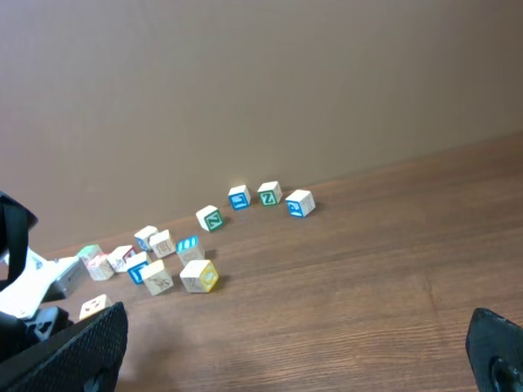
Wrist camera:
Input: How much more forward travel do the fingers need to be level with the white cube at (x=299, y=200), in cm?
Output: 40.4
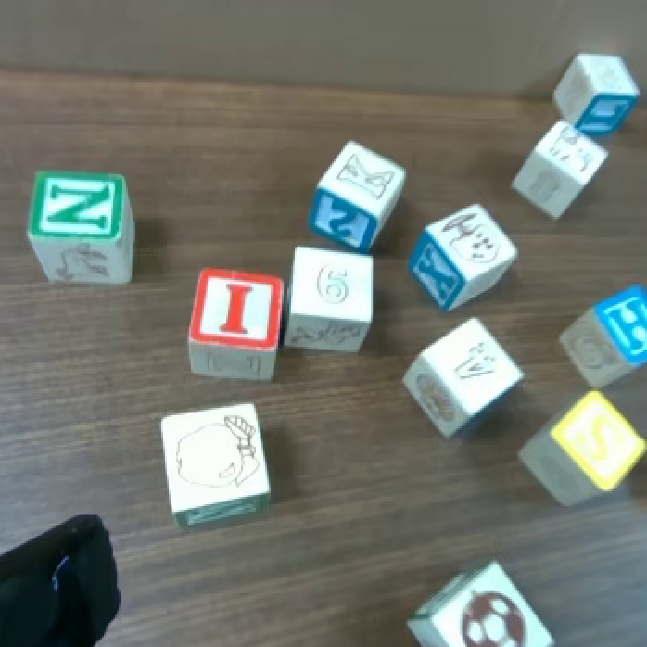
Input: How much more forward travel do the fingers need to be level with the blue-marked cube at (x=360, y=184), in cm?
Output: 18.4
